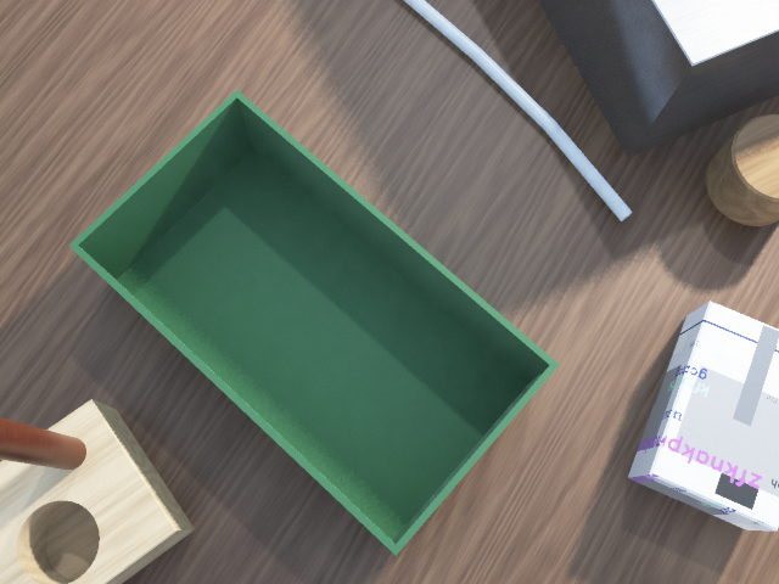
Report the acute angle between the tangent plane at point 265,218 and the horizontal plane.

0 deg

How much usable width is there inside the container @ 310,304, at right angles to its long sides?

0.07 meters

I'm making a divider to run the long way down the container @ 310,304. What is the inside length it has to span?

0.14 meters

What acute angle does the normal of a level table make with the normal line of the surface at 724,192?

90 deg

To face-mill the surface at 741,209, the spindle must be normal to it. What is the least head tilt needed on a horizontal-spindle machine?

0 deg

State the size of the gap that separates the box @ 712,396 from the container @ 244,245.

0.04 meters

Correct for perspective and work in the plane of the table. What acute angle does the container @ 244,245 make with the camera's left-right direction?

42 deg

